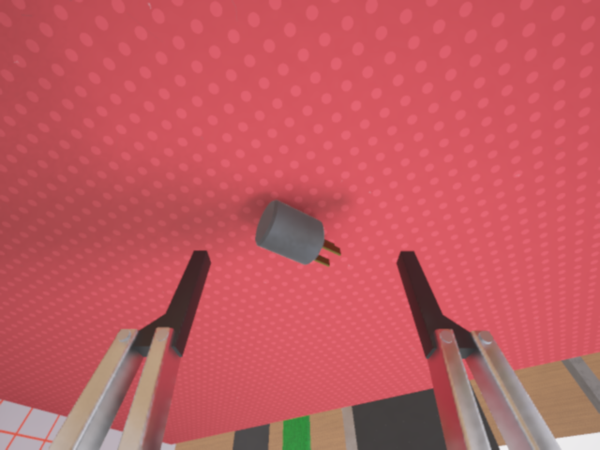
Query: For alignment with the spot at pixel (24, 301), would you move the gripper left or right?
Result: left
Query: Exercise: find the lateral displacement from the fingertips to the charger at (292, 234).
Result: 6 millimeters left
Query: What is the Euclidean distance from the gripper fingertips to the spot at pixel (526, 173)?
Result: approx. 151 millimeters
Query: How far forward until the jaws are level with the spot at pixel (417, 211)?
Result: approx. 53 millimeters
